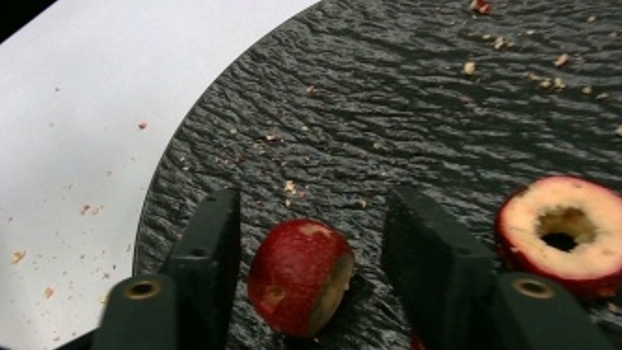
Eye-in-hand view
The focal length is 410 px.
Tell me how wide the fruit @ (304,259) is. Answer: Roughly 0.9 inches.
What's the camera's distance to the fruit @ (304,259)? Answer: About 3.5 inches.
